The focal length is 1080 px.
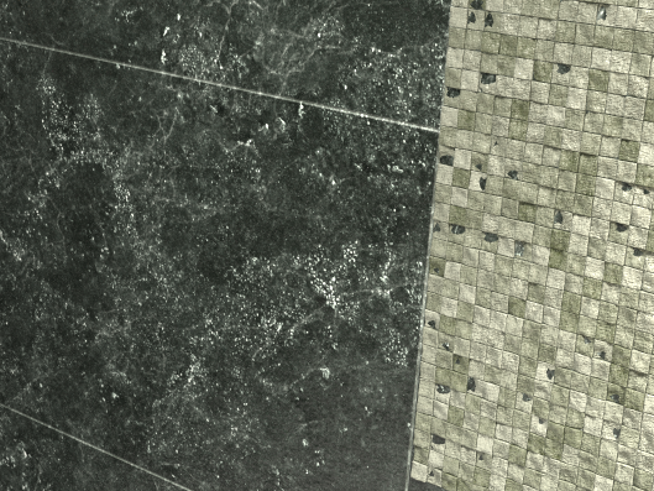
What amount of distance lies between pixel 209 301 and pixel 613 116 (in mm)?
607

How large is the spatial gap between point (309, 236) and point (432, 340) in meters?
0.20

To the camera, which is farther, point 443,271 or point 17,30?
point 17,30

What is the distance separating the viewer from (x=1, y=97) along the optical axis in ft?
5.19

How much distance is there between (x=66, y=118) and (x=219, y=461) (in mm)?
500

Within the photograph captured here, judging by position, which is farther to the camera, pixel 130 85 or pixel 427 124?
pixel 130 85

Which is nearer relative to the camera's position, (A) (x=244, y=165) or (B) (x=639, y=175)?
(B) (x=639, y=175)

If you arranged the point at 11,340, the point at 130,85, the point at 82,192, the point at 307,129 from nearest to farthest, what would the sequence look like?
the point at 307,129 < the point at 130,85 < the point at 82,192 < the point at 11,340

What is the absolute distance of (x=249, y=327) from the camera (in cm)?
137

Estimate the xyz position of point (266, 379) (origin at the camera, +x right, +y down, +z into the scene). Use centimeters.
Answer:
(-7, 17, 136)

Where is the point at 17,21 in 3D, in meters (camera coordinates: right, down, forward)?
(-0.41, -0.30, 1.53)

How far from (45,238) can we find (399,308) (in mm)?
603

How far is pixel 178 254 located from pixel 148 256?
0.18ft

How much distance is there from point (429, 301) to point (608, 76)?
33 cm

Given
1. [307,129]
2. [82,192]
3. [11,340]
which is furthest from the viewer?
[11,340]

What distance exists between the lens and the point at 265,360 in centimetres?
136

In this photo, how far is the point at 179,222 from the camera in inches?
55.4

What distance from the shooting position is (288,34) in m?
1.24

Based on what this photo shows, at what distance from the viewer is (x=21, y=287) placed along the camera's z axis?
1.64m

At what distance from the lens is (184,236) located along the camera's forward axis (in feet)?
4.62

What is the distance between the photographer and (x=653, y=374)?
3.37ft

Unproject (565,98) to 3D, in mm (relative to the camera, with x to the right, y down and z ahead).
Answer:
(232, -144, 1035)

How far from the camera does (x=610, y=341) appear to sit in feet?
3.44
